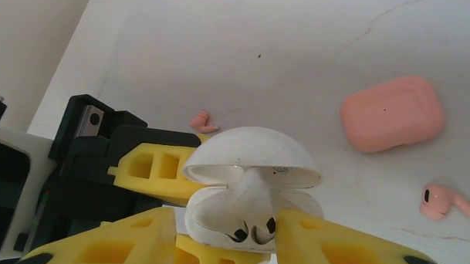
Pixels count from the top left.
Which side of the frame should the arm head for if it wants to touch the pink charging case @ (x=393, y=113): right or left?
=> right
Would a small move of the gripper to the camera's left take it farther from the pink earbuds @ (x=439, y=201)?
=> yes
